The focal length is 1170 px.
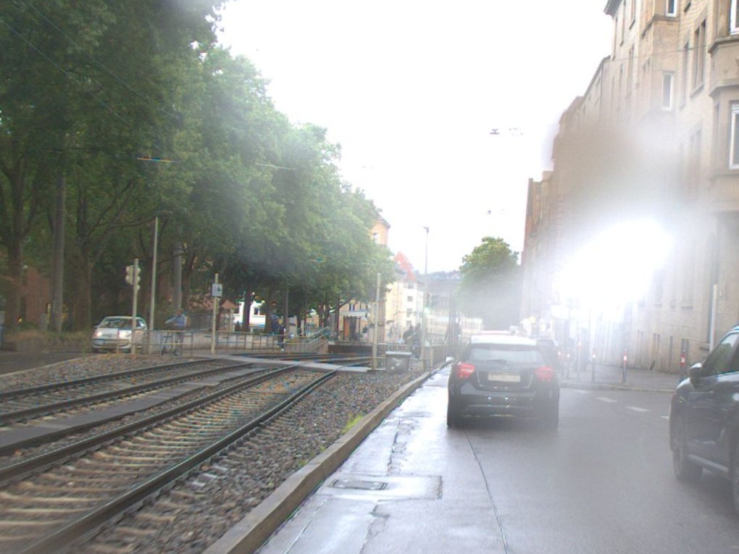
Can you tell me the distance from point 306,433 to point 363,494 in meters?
5.76

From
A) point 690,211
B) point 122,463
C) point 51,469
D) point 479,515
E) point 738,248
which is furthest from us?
point 690,211

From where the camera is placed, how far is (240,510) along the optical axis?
29.9ft

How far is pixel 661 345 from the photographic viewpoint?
142ft

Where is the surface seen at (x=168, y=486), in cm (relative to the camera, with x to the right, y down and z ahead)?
(-174, 174, 1042)

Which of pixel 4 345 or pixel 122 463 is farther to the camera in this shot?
pixel 4 345

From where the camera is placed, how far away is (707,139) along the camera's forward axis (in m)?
35.6

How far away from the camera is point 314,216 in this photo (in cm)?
8080

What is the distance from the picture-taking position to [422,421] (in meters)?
19.1

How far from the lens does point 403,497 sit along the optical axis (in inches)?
419

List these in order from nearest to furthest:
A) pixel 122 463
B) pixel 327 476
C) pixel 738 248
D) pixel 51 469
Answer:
pixel 327 476 → pixel 51 469 → pixel 122 463 → pixel 738 248

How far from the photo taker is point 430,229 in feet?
145

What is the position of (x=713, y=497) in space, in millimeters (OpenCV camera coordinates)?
(3217, 1971, 10649)

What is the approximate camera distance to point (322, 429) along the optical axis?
16.8 metres

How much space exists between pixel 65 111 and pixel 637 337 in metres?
24.5

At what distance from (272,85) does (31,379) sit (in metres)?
54.0

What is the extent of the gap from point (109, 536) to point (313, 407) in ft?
47.0

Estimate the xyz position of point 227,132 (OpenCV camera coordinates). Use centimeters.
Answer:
(-689, -677, 5925)

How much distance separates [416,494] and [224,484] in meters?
1.78

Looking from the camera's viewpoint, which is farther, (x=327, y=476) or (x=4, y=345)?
(x=4, y=345)

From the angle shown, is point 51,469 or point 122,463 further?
point 122,463

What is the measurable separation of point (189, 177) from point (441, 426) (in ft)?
127

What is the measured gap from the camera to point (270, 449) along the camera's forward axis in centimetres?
1452
